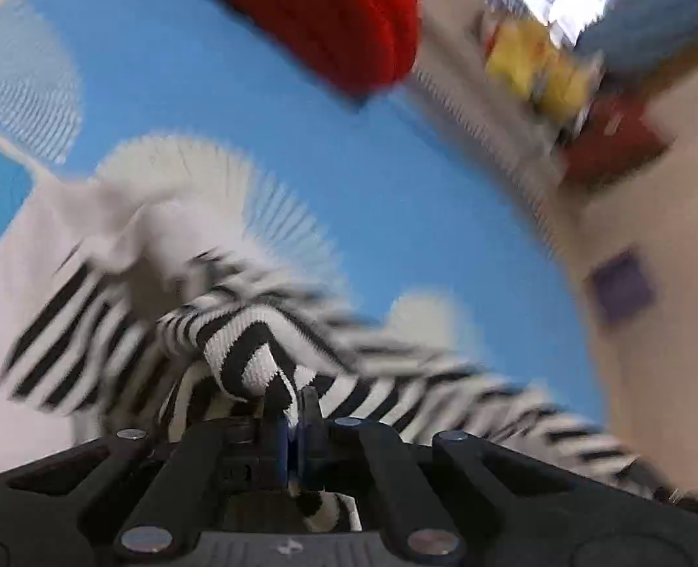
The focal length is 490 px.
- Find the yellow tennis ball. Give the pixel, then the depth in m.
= No yellow tennis ball in view
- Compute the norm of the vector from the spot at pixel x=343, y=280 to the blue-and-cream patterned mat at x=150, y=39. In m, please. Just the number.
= 0.317
